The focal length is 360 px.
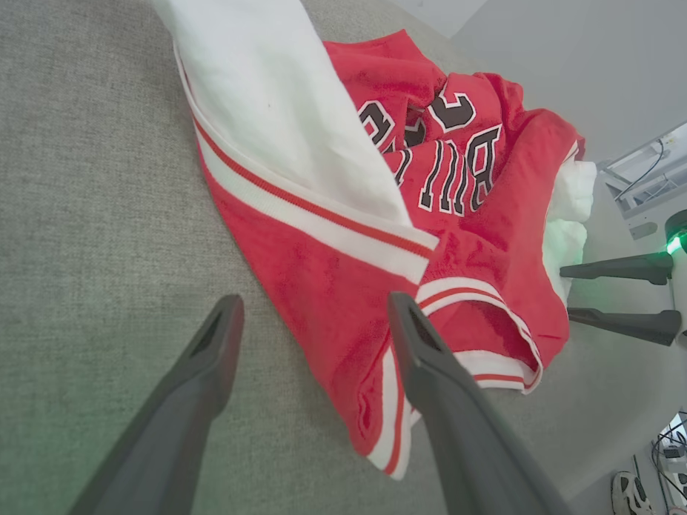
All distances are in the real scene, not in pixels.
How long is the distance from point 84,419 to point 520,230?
247 millimetres

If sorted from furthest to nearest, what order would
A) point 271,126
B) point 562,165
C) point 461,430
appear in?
point 562,165 > point 271,126 > point 461,430

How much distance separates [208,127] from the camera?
13.2cm

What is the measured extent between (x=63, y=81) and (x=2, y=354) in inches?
4.06

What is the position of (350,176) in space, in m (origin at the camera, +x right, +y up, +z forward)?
(0.002, 0.029, 0.131)

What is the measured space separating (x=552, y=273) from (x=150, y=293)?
311 mm

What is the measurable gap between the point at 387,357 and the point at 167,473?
0.274ft

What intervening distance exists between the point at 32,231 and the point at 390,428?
138 millimetres

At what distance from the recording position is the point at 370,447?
0.419 feet

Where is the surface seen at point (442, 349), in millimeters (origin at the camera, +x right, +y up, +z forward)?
(22, -21, 84)

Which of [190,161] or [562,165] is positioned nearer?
[190,161]

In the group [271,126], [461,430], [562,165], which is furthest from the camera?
[562,165]

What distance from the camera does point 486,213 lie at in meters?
0.246

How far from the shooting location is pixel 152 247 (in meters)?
0.133

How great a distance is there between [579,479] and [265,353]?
25.3 cm

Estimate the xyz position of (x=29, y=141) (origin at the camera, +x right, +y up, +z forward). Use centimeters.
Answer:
(-11.1, 4.1, 11.8)

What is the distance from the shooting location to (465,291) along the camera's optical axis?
8.31 inches

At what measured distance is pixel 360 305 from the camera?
0.428ft

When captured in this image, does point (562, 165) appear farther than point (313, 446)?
Yes

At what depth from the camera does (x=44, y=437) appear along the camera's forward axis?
0.102 metres

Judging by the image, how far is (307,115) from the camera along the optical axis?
12.9cm

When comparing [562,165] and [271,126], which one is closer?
[271,126]

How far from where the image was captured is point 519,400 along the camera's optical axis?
24.2 centimetres
